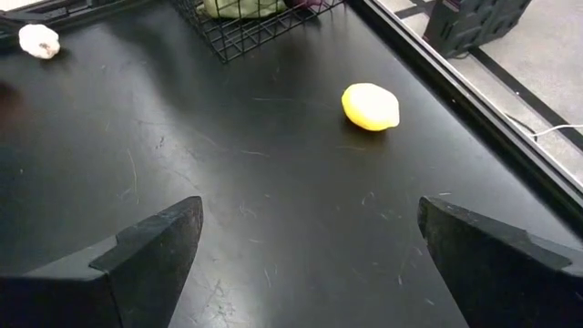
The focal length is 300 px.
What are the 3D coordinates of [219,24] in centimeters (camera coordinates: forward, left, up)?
(47.5, 11.5, 22.3)

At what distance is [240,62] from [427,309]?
1.243 feet

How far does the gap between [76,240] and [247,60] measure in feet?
1.01

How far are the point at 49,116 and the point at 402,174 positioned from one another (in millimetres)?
462

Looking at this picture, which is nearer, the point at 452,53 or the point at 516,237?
the point at 516,237

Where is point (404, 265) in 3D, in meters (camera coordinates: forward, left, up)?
(0.287, -0.110, -0.099)

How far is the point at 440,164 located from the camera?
337 mm

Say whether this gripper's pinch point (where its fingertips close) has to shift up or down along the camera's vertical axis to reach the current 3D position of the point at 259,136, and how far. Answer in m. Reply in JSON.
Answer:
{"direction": "up", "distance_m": 0.052}

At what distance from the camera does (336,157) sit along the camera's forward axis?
0.35 m

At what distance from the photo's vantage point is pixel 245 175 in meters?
0.34

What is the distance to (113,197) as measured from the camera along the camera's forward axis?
0.33 metres

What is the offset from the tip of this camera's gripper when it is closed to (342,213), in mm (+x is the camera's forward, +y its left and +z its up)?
(205, -44, -34)

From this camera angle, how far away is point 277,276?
286 millimetres

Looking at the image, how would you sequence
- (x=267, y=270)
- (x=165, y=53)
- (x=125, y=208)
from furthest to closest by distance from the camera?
(x=165, y=53) > (x=125, y=208) > (x=267, y=270)

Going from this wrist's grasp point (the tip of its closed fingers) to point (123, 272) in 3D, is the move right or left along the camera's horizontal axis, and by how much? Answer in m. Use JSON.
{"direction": "left", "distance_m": 0.047}

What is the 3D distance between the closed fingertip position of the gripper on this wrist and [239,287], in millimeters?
208

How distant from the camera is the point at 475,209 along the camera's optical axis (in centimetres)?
31.1

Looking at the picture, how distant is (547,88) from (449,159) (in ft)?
5.17

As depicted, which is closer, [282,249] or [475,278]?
[475,278]

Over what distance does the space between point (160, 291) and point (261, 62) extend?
39.5 cm

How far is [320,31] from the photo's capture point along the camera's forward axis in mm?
458

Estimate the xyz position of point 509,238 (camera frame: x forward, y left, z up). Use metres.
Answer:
(0.072, -0.053, -0.018)

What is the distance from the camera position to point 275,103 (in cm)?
39.1

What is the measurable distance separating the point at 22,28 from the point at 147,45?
194 millimetres

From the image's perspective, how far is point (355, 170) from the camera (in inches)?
13.33

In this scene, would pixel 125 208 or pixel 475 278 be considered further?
pixel 125 208

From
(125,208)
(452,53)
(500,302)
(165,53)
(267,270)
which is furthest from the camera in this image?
(452,53)
